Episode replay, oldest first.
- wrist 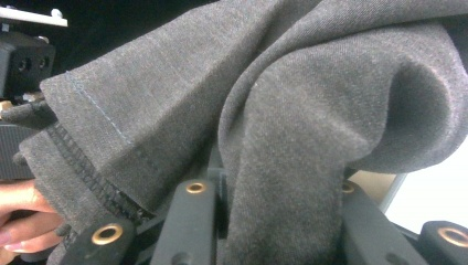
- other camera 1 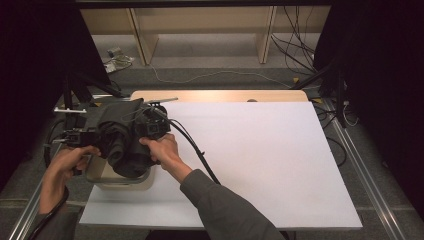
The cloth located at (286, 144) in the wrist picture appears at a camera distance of 6.2 centimetres.
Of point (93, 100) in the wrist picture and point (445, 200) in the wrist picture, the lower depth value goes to point (93, 100) in the wrist picture.
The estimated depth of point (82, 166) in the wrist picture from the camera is 9.1 centimetres.
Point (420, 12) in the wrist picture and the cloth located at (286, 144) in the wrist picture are 5.4 centimetres apart.
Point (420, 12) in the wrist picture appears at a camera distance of 6.7 centimetres.
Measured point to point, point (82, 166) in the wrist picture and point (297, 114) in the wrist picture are 8.2 centimetres apart.
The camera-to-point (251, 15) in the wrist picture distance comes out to 9.6 centimetres.
